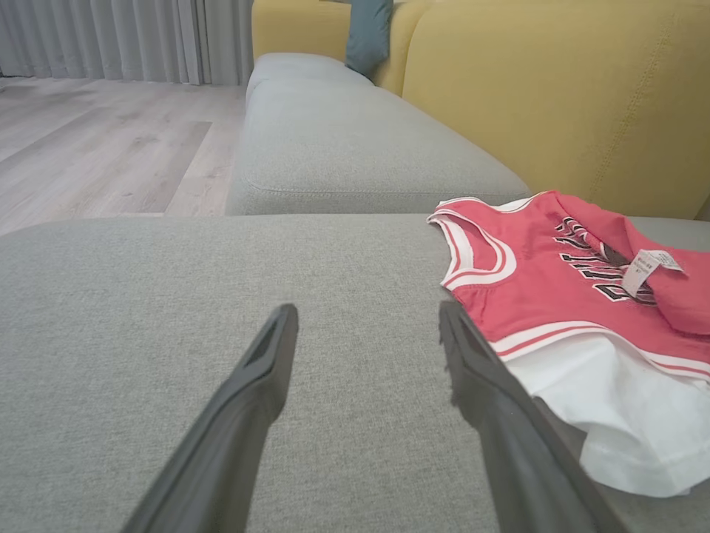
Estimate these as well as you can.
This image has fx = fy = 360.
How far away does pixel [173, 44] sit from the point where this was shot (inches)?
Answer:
Approx. 119.3 inches.
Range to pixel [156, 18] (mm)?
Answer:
Approx. 2922 millimeters.
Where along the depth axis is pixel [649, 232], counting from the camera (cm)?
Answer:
Approx. 44.3 centimeters.
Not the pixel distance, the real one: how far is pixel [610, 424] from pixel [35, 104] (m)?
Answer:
Approx. 3.093 meters.
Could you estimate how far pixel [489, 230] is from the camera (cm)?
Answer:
Approx. 38.1 centimeters.
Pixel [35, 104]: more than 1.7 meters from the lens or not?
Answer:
Yep.
